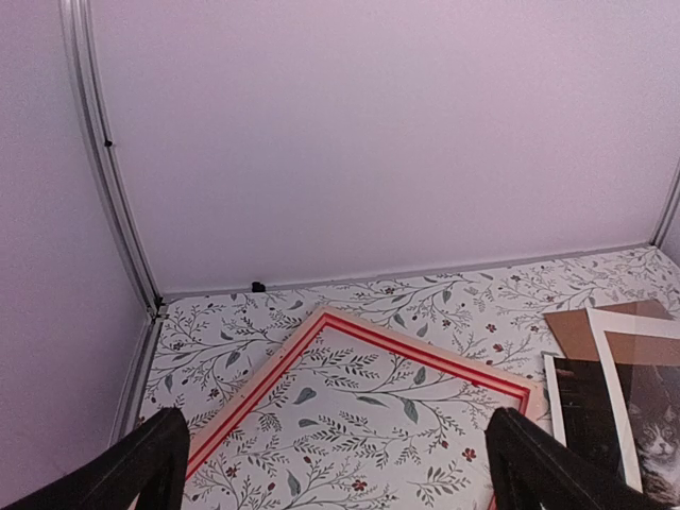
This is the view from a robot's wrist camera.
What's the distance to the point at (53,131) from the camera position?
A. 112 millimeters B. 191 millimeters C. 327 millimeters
C.
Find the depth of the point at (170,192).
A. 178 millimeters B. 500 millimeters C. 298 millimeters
B.
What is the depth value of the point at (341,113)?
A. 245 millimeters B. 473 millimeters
B.
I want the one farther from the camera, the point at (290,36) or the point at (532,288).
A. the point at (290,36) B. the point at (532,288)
B.
